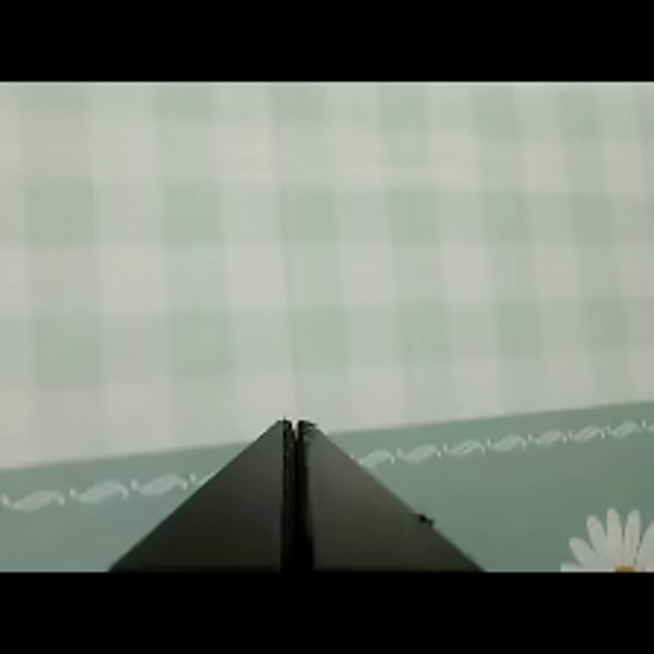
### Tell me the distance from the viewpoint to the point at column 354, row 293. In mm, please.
470

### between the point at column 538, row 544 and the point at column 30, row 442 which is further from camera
point at column 538, row 544

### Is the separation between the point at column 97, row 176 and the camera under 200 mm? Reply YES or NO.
NO

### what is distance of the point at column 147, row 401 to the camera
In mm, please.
416

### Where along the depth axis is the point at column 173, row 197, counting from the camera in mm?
438

